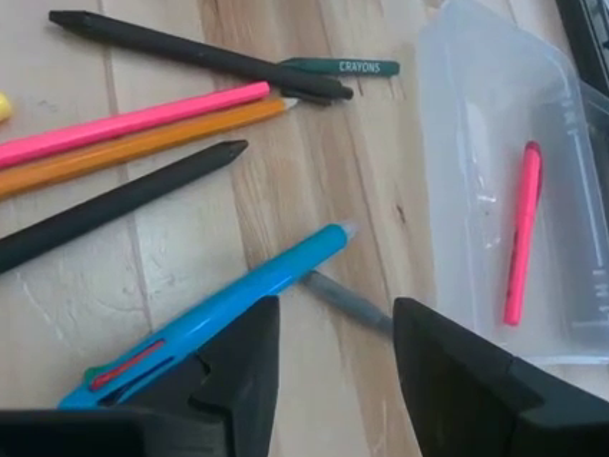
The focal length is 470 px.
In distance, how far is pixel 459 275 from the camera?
247 mm

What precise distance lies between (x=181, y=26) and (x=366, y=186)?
0.388 ft

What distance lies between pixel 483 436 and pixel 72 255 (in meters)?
0.140

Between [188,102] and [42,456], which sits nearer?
[42,456]

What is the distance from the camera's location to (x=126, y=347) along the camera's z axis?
0.521ft

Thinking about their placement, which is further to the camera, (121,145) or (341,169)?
(341,169)

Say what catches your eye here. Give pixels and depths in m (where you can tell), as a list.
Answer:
- blue pen [222, 318]
- pink pen [519, 232]: 0.301 m

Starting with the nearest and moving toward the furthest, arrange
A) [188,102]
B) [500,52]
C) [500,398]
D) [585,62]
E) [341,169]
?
[500,398] < [188,102] < [341,169] < [500,52] < [585,62]

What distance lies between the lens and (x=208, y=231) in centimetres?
18.8

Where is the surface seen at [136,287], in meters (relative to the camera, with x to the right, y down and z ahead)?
(-0.061, 0.021, 0.166)

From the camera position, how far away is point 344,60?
254 mm

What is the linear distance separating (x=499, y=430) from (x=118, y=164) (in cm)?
15.6

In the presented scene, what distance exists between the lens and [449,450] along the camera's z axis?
0.077 metres

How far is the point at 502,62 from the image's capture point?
12.81 inches

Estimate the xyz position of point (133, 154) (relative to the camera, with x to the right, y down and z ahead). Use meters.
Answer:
(-0.065, -0.028, 0.174)

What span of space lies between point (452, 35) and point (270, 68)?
13.1 centimetres

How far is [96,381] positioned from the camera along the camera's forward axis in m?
0.141

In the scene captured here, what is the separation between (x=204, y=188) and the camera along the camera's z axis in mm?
192
